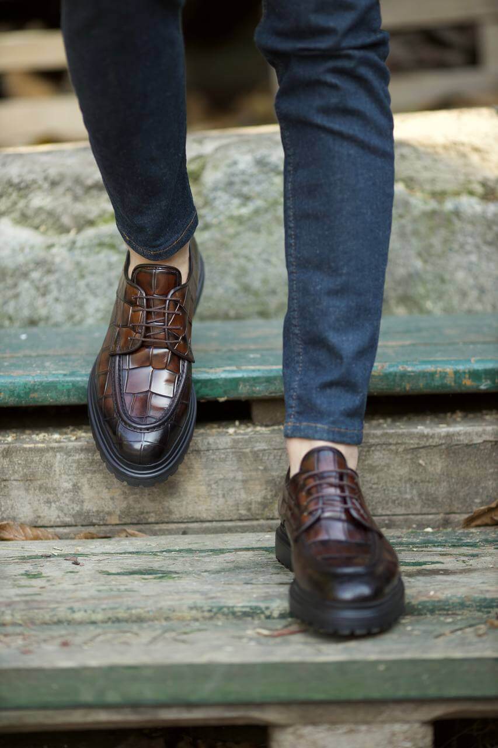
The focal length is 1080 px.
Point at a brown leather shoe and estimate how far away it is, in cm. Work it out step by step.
Position in the image: (146, 374)
Endpoints: (131, 484), (191, 242)
Apparent size = √((191 - 131)² + (484 - 242)²) = 249 px
Actual size ≈ 24.5 cm
Distance from the camera = focal length · actual size / apparent size = 1080 · 24.5 / 249 = 106.3 cm
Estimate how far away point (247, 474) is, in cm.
110.9
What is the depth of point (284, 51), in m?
0.903
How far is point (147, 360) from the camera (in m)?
1.055
